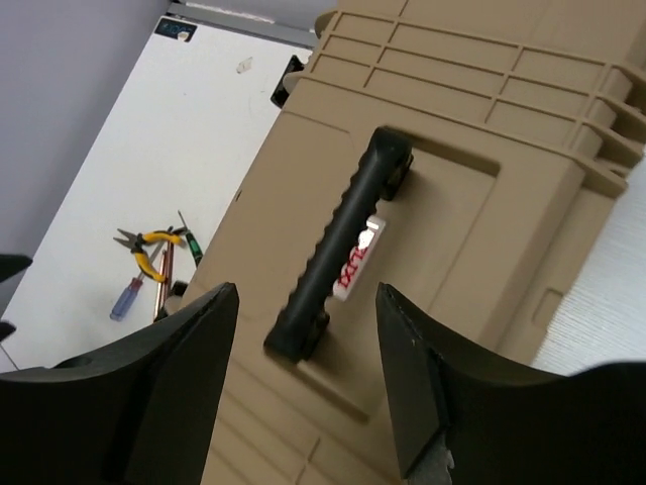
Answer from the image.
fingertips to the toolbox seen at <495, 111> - 16.3 cm
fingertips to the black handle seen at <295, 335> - 6.4 cm
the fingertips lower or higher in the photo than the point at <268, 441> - higher
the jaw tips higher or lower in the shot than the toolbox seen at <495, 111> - lower
